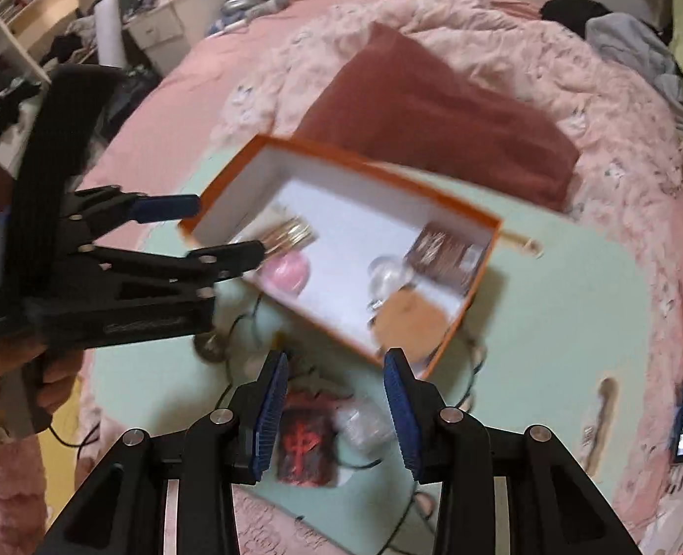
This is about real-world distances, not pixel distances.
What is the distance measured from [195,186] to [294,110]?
0.878 feet

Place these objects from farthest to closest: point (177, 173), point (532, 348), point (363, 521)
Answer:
point (177, 173) → point (532, 348) → point (363, 521)

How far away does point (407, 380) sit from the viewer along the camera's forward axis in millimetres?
92

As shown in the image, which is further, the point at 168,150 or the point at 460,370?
the point at 168,150

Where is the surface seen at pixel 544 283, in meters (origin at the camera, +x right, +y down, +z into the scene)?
(0.183, 0.005, 0.230)

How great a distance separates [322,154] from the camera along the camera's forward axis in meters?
0.260

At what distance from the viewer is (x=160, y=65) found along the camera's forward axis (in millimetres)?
1077

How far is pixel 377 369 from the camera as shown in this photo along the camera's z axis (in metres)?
0.232

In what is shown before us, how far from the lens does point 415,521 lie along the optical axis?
0.175 m

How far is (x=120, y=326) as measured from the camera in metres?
0.093

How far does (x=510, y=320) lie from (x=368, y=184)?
6.72 inches

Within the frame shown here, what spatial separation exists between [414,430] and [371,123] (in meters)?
0.315

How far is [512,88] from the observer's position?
0.421 m

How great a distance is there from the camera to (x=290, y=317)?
26.2 cm

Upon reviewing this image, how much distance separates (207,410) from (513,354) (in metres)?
0.272

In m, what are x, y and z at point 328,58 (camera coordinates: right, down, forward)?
(-0.025, -0.475, 0.536)

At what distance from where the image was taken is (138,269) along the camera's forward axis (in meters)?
0.108

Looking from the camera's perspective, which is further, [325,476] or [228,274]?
[325,476]

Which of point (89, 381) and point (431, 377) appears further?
point (89, 381)

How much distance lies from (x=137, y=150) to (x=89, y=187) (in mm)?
235

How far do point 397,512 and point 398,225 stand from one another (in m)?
0.249

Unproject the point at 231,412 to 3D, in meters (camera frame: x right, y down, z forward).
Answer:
(-0.031, 0.038, 0.076)

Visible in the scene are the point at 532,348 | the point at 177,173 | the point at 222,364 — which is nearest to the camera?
the point at 532,348
